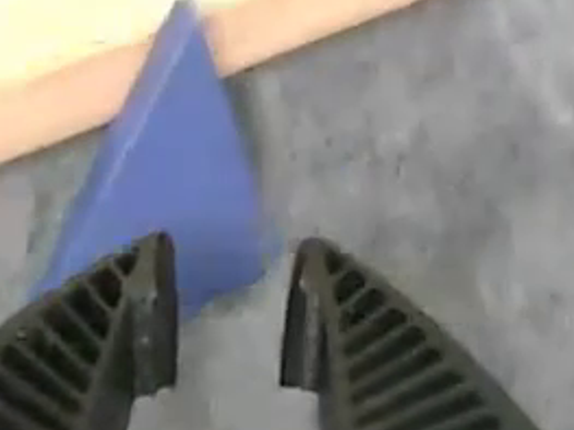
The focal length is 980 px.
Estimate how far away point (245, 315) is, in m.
0.168
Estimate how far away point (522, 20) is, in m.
0.181
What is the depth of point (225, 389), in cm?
16.8
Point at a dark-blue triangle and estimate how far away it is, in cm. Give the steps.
Position in the image: (173, 158)
Opposite edges: (101, 144), (263, 220)
Size in pixels = sqrt((263 - 101)^2 + (220 - 144)^2) = 179 px
True size: about 2.8 cm
Distance = focal length * true size / size in pixels = 980 * 2.8 / 179 = 15.3 cm
